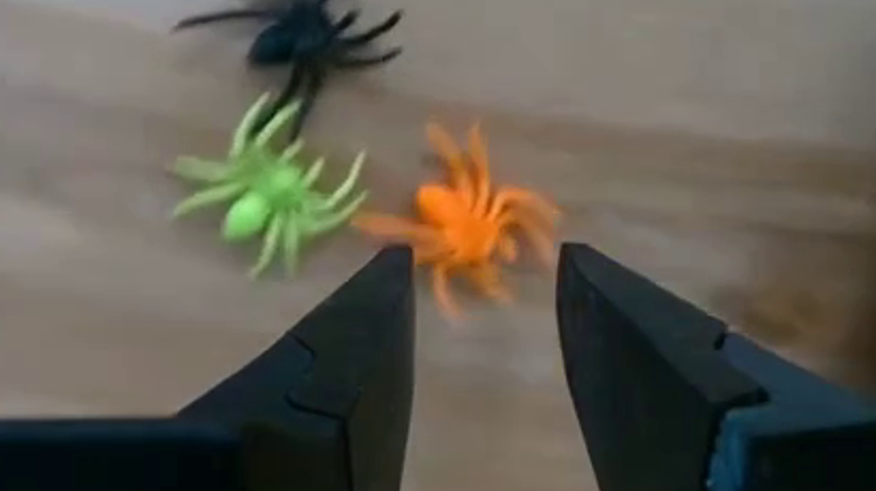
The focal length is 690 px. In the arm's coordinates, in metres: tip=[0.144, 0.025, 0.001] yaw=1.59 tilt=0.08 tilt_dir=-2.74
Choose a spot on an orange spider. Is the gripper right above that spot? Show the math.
Orange spider: pixel (471, 214)
Going straight down, the gripper lands at: (492, 234)
Error right in the image ≈ -0.004 m
Error up in the image ≈ 0.004 m
Image right, in the arm's axes = (cos(yaw), sin(yaw)) = (cos(1.59), sin(1.59)) = (-0.019, 1.000)
Image up, in the arm's axes = (-sin(yaw), cos(yaw)) = (-1.000, -0.019)
Move = error right * image right + error up * image up = -0.004 * (-0.019, 1.000) + 0.004 * (-1.000, -0.019) = (-0.004, -0.004) m
Target = tip + move = (0.144, 0.025) + (-0.004, -0.004) = (0.140, 0.021) m
Distance to move = sqrt((-0.004)^2 + (-0.004)^2) = 0.006 m
Lined up (within 0.02 m)? 0.006 < 0.02, so yes
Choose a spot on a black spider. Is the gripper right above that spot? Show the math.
Black spider: pixel (300, 39)
Going straight down, the gripper lands at: (492, 234)
Error right in the image ≈ -0.032 m
Error up in the image ≈ 0.035 m
Image right, in the arm's axes = (cos(yaw), sin(yaw)) = (cos(1.59), sin(1.59)) = (-0.019, 1.000)
Image up, in the arm's axes = (-sin(yaw), cos(yaw)) = (-1.000, -0.019)
Move = error right * image right + error up * image up = -0.032 * (-0.019, 1.000) + 0.035 * (-1.000, -0.019) = (-0.034, -0.033) m
Target = tip + move = (0.144, 0.025) + (-0.034, -0.033) = (0.110, -0.008) m
Distance to move = sqrt((-0.034)^2 + (-0.033)^2) = 0.047 m
Lined up (within 0.02 m)? 0.047 >= 0.02, so no
